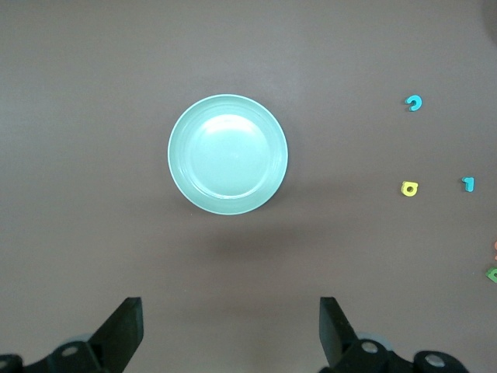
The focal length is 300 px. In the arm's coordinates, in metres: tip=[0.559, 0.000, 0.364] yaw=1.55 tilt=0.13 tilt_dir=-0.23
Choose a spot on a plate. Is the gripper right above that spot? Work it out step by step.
Plate: at (227, 149)
Where the gripper would land: (250, 180)
Offset right in the image ≈ -0.039 m
Offset up in the image ≈ 0.054 m
Image right, in the arm's axes = (cos(yaw), sin(yaw)) = (cos(1.55), sin(1.55)) = (0.021, 1.000)
Image up, in the arm's axes = (-sin(yaw), cos(yaw)) = (-1.000, 0.021)
Move = offset right × image right + offset up × image up = -0.039 × (0.021, 1.000) + 0.054 × (-1.000, 0.021) = (-0.055, -0.038) m
Goal = tip + move = (0.559, 0.000) + (-0.055, -0.038) = (0.504, -0.038) m
Length of the move = √((-0.055)² + (-0.038)²) = 0.067 m
Lined up (within 0.02 m)? 0.067 ≥ 0.02, so no
